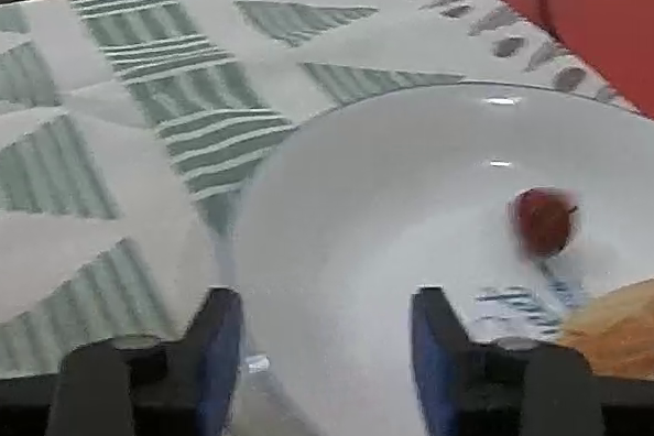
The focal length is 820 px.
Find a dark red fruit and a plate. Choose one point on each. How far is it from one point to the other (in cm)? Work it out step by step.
Dark red fruit: pixel (542, 210), depth ≈ 28.5 cm
Plate: pixel (389, 195), depth ≈ 29.7 cm
Difference in the image plane ≈ 5.5 cm
Depth difference = 29.7 - 28.5 = 1.2 cm
Straight-line distance = sqrt(difference in the image plane^2 + depth difference^2) = sqrt(5.5^2 + 1.2^2) = 5.6 cm
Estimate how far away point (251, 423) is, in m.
0.226
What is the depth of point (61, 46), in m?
0.400
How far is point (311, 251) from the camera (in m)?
0.263
